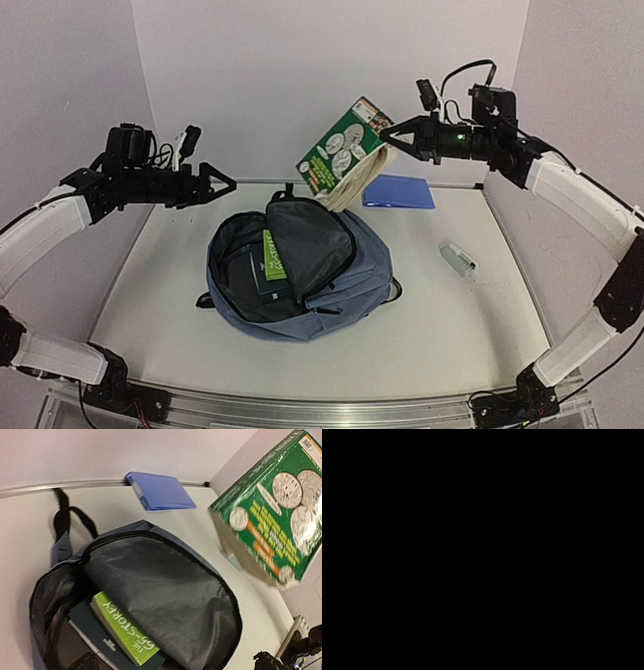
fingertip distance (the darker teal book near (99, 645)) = 0.252 metres
